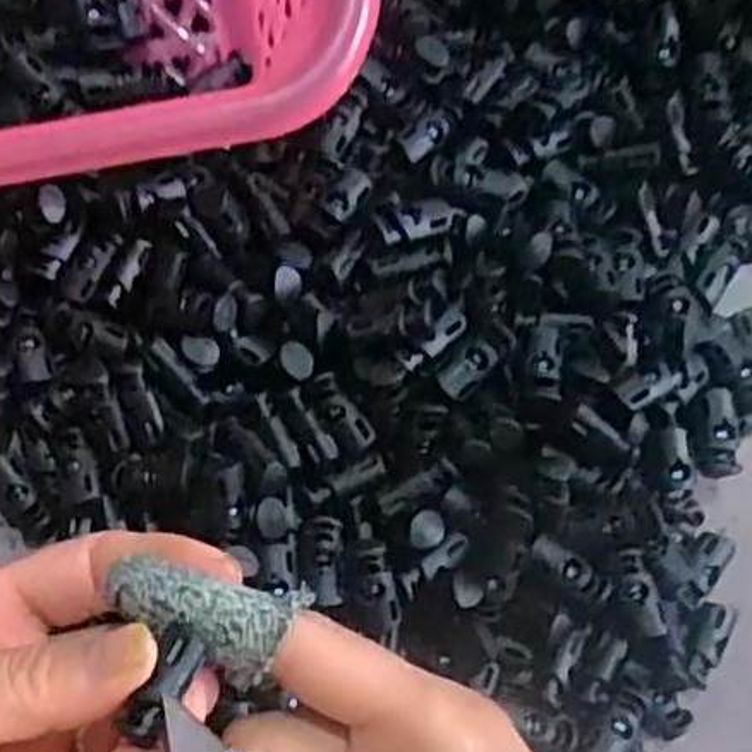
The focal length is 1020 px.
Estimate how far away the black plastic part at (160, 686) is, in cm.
22.3
